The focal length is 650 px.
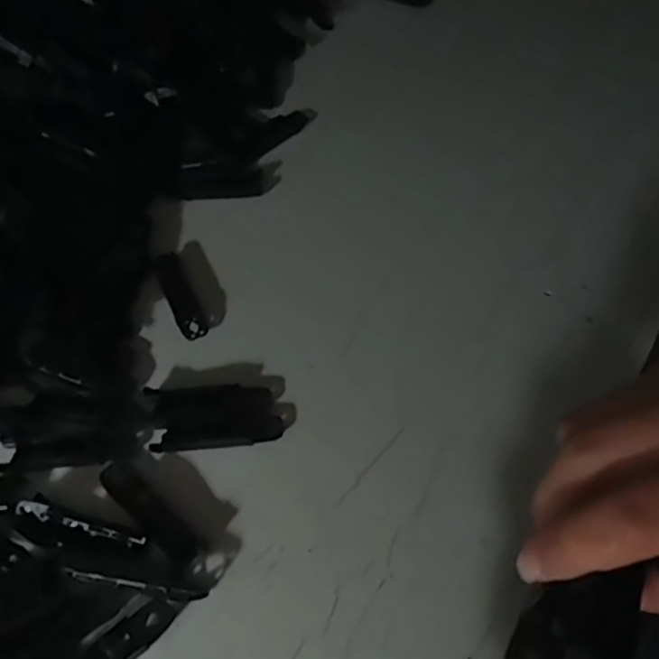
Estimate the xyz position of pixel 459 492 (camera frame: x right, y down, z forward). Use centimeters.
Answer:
(6.3, 7.9, 31.7)

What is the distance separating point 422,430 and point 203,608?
13.7cm

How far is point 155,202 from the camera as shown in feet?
1.368

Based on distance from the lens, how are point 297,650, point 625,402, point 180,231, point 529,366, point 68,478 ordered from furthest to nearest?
point 180,231, point 529,366, point 68,478, point 297,650, point 625,402

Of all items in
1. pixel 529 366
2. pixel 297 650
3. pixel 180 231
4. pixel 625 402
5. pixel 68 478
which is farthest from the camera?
pixel 180 231

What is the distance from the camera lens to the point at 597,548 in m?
0.175

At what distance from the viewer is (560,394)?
34.8cm

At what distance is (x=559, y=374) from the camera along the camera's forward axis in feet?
1.164

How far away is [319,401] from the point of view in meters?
0.347

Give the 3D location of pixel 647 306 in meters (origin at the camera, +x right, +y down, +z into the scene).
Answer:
(0.183, -0.013, 0.375)

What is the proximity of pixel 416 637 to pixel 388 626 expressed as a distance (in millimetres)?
13

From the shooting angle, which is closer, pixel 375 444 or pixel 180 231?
pixel 375 444

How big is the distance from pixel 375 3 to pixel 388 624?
19.80 inches

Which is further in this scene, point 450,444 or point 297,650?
point 450,444

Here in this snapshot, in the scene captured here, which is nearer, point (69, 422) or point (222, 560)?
point (222, 560)

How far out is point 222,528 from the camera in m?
0.307

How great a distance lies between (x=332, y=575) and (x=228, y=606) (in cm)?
4.8

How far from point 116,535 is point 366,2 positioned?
48.9cm

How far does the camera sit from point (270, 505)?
1.025ft

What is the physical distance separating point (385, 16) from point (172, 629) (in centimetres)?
51.5

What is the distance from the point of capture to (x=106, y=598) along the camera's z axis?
0.927 feet

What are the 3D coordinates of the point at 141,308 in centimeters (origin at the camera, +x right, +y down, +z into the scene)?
(-10.9, -1.2, 37.7)

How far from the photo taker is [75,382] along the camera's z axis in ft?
1.117
